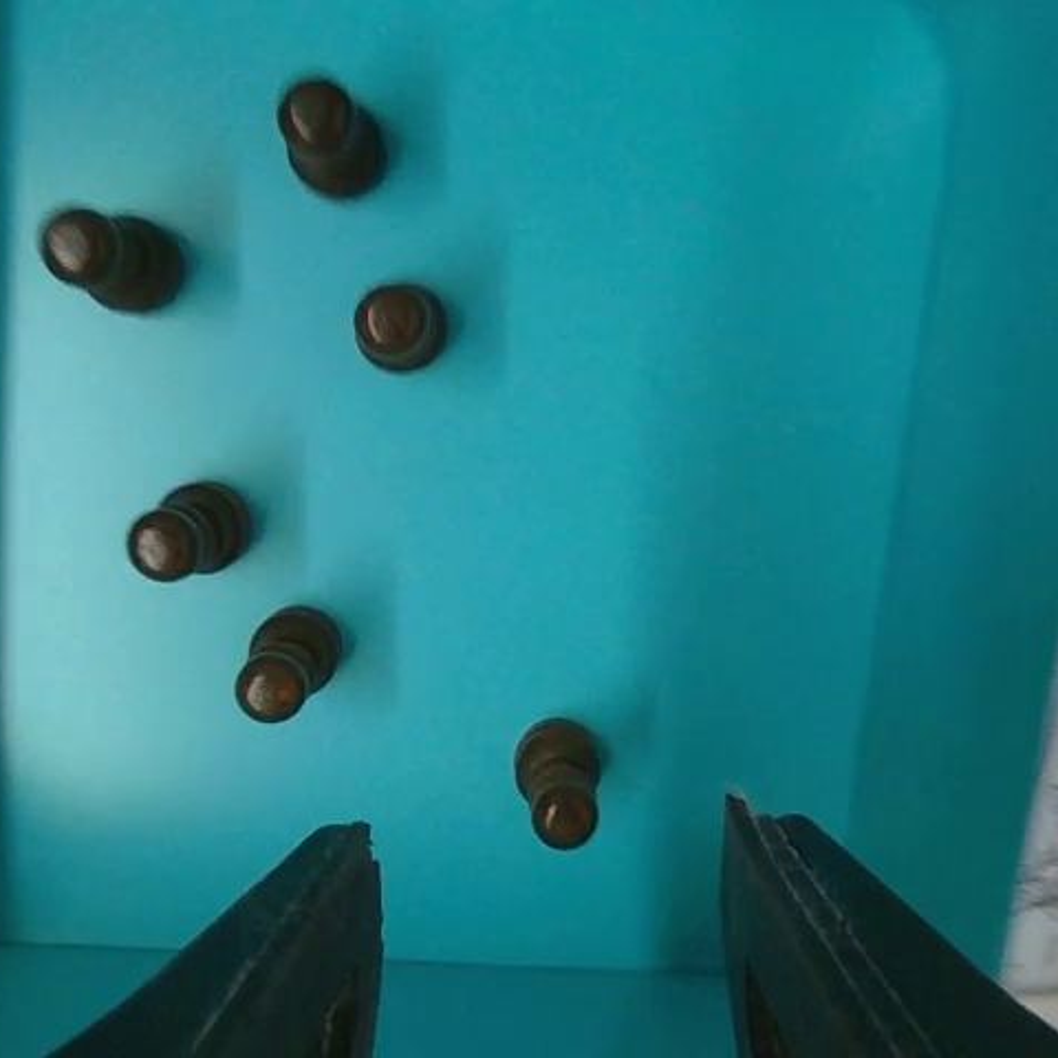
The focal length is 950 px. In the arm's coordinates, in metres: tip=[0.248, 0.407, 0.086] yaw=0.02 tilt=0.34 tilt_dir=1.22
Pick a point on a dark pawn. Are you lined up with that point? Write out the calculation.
Dark pawn: at (111, 254)
Where the gripper would land: (524, 670)
Offset right in the image ≈ -0.060 m
Offset up in the image ≈ 0.069 m
Image right, in the arm's axes = (cos(yaw), sin(yaw)) = (cos(0.02), sin(0.02)) = (1.000, 0.020)
Image up, in the arm's axes = (-sin(yaw), cos(yaw)) = (-0.020, 1.000)
Move = offset right × image right + offset up × image up = -0.060 × (1.000, 0.020) + 0.069 × (-0.020, 1.000) = (-0.061, 0.068) m
New position = tip + move = (0.248, 0.407) + (-0.061, 0.068) = (0.187, 0.475) m
Distance to move = √((-0.061)² + 0.068²) = 0.091 m
Lined up (within 0.02 m)? 0.091 ≥ 0.02, so no
